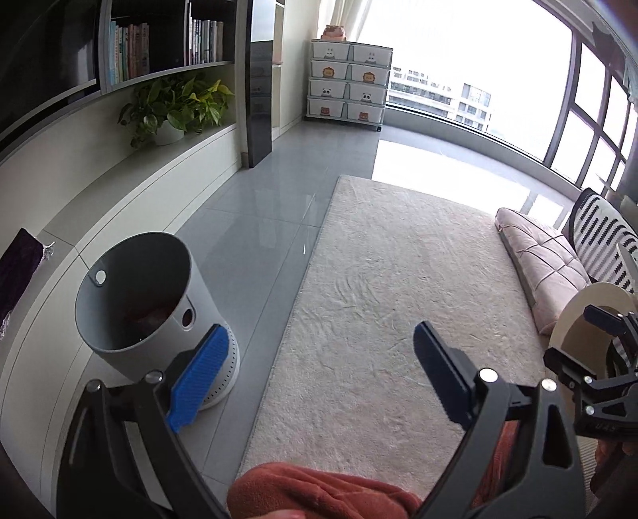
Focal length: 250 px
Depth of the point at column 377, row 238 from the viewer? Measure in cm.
The point at column 377, row 238 sits 80.7 centimetres from the camera.
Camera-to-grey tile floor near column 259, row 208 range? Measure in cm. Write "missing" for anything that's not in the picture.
By my estimate, the grey tile floor near column 259, row 208 is 90.3 centimetres from the camera.
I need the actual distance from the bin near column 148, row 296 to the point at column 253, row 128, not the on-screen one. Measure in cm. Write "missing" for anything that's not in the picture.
The Euclidean distance from the bin near column 148, row 296 to the point at column 253, row 128 measures 93.8 centimetres.
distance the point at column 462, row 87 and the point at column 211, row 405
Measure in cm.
A string stretched from the point at column 462, row 87 to the point at column 211, row 405 would measure 311.7 centimetres.
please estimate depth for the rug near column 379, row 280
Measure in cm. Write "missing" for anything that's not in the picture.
In camera coordinates, the rug near column 379, row 280 has a depth of 68.1 centimetres.
